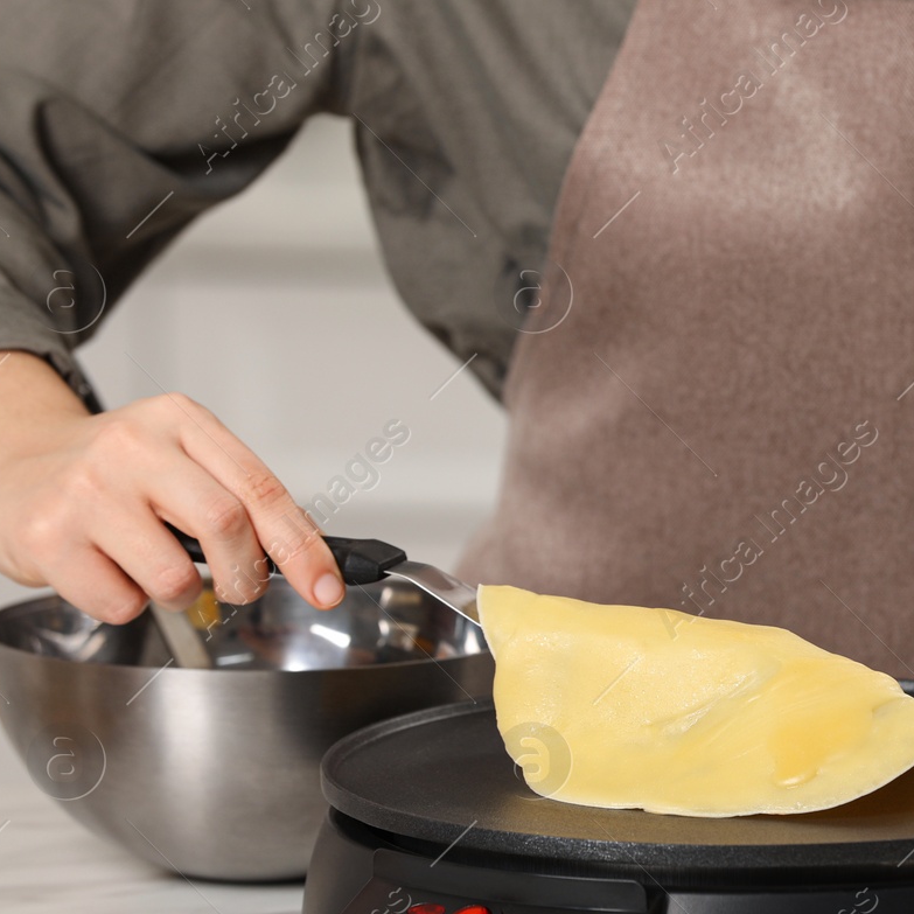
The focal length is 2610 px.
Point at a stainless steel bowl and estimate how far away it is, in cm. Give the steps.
Location: (221, 718)
Edges: (15, 745), (493, 674)
Apparent size = sqrt((493 - 15)^2 + (745 - 674)^2) = 483 px
Physical size ≈ 19.8 cm
Distance from the camera = focal length * physical size / apparent size = 2610 * 19.8 / 483 = 107.0 cm
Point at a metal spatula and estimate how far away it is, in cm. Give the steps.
Location: (379, 567)
Edges: (166, 525), (473, 590)
Apparent size = sqrt((473 - 166)^2 + (590 - 525)^2) = 314 px
Physical size ≈ 12.1 cm
Distance from the camera = focal length * physical size / apparent size = 2610 * 12.1 / 314 = 100.6 cm
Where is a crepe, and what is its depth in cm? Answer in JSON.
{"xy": [700, 712], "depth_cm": 96.9}
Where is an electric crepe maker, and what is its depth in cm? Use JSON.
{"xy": [745, 899], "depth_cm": 85.9}
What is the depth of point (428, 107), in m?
1.378
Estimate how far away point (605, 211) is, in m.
1.306
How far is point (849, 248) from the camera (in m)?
1.284
